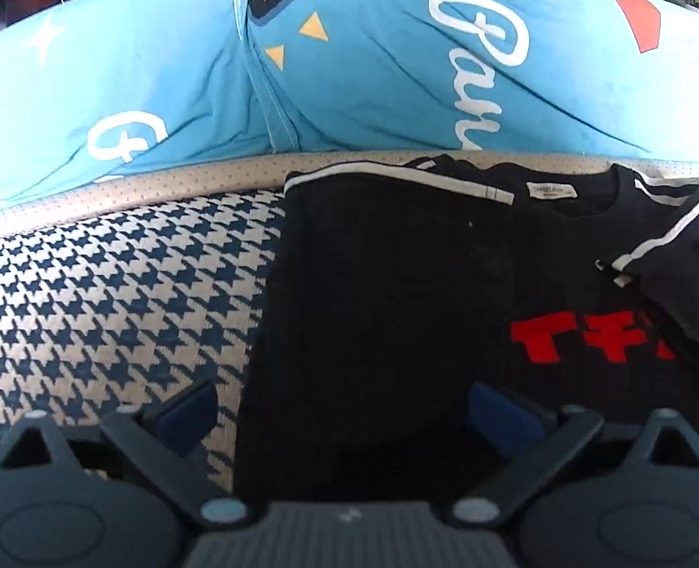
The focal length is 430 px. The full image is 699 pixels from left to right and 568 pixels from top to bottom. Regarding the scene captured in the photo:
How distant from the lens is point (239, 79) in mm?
283

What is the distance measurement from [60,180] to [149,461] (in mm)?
346

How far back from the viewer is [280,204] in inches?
11.26

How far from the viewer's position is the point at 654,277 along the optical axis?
0.680 feet

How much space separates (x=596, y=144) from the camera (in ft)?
1.058

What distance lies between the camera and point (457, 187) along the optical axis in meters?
0.242

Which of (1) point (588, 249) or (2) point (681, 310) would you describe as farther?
(1) point (588, 249)

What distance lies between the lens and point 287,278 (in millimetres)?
223

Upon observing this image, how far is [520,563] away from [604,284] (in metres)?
0.213

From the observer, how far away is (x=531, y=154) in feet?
1.041

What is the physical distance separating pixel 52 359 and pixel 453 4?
14.37 inches

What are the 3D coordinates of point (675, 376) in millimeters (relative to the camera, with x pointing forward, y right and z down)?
(173, 173, 48)

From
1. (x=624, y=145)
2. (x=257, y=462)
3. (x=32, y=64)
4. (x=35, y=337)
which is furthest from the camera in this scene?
(x=624, y=145)

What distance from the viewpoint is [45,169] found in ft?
0.982

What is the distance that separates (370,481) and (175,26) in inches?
12.77

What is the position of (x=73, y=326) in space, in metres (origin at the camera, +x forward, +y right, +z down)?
(0.217, -0.166, 0.026)

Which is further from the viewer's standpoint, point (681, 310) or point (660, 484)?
point (681, 310)

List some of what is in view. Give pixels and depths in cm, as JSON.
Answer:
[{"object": "black T-shirt", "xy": [397, 291], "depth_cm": 21.8}, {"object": "blue quilt", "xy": [397, 80], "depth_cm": 29.4}, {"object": "houndstooth cover", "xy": [54, 303], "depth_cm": 23.0}]
